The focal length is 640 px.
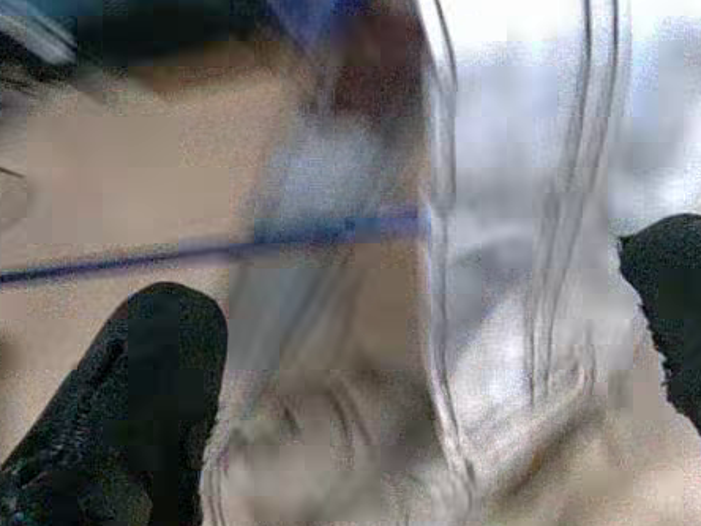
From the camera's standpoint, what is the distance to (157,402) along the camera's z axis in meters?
0.075

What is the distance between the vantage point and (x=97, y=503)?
0.063 m

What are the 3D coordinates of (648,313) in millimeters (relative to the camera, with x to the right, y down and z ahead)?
(46, 8, 97)

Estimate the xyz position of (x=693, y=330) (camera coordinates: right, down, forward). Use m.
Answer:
(0.045, 0.009, 0.081)

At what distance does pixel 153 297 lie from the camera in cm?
9.2

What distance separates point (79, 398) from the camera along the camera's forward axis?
0.233 feet

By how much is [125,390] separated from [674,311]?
2.86 inches

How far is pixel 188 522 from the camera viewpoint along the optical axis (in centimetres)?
7.4

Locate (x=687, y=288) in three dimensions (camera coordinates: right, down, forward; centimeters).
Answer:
(4.6, 0.3, 8.5)

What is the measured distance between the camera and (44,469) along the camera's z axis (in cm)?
6.3

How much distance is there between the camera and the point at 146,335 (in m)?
0.084

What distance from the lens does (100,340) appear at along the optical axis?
0.081 meters

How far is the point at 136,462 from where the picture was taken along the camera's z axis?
0.223 ft
